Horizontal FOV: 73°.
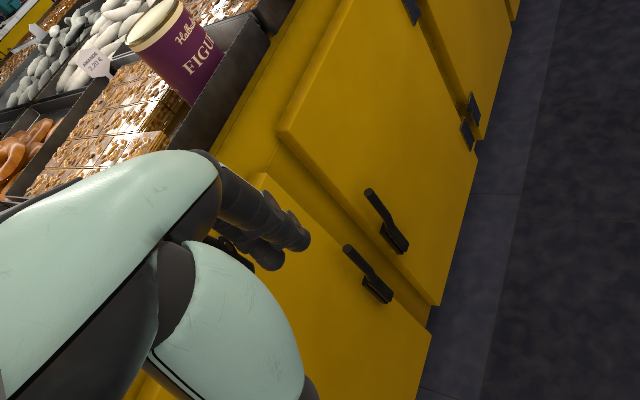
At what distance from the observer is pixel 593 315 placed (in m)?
1.011

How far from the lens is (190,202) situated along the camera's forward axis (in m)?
0.104

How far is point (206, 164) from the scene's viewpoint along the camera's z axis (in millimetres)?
126

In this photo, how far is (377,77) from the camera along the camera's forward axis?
2.566 feet

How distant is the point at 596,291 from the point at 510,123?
618mm

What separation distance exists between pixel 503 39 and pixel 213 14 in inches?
41.63

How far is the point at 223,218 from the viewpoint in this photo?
15.8 cm

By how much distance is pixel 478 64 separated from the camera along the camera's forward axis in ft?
3.910

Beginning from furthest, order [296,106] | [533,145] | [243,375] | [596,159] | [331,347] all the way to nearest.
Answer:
[533,145] > [596,159] > [331,347] > [296,106] > [243,375]

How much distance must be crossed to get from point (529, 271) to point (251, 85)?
3.027 feet

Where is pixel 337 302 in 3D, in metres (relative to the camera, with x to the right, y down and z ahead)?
(0.029, 0.168, 0.711)

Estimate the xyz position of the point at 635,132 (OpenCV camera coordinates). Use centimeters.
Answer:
(87.2, -18.7, 119.8)

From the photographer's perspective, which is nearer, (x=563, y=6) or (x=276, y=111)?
(x=276, y=111)

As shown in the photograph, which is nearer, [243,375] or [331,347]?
[243,375]

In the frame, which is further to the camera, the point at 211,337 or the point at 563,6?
the point at 563,6

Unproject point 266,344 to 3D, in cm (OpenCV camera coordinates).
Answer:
(-1.1, 3.1, 9.3)

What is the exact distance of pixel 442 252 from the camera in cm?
104.5

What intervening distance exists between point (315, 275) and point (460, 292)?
688 millimetres

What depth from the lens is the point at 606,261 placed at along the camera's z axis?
105.9 cm

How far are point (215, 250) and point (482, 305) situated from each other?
118.6 cm

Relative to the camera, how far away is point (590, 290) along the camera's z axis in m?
1.043

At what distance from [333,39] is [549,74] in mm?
1100

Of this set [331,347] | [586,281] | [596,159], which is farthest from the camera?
[596,159]
